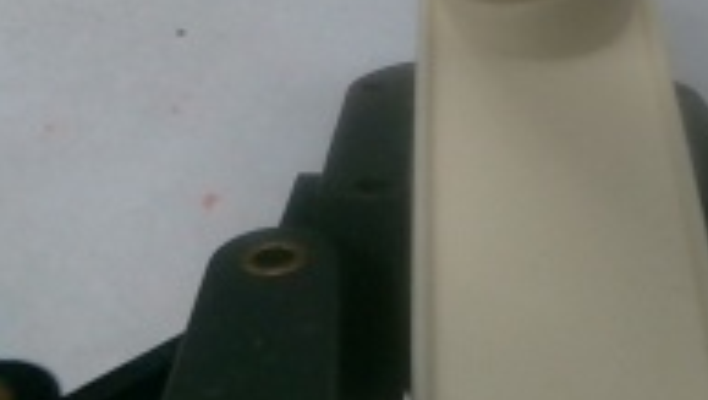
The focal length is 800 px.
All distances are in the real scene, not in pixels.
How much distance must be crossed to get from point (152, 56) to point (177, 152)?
0.039 m

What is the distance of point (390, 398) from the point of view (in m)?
0.078

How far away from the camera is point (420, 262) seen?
7.7 centimetres

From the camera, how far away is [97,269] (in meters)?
0.195

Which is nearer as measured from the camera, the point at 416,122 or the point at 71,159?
the point at 416,122

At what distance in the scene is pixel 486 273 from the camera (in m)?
0.077

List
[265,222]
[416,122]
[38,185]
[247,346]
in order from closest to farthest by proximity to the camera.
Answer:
[247,346], [416,122], [265,222], [38,185]

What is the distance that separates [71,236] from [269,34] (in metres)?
0.073

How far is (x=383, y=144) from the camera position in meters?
0.091

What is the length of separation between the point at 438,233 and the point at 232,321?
0.023m

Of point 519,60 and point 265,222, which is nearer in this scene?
point 519,60

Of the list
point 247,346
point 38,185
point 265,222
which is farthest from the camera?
point 38,185

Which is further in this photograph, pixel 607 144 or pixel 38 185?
pixel 38 185

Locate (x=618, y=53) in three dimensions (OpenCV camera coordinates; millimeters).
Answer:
(31, -17, 90)

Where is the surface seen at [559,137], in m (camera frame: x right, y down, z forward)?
(0.022, -0.007, 0.084)

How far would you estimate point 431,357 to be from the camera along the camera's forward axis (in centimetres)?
7.3

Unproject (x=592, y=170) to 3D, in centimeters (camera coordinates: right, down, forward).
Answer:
(2.5, -0.3, 8.1)

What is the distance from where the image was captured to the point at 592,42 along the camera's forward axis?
9.0 centimetres

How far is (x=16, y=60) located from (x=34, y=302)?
8.8cm

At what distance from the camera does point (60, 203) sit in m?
0.210

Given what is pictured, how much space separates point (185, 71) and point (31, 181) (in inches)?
1.89

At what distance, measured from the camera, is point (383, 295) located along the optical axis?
0.080 metres
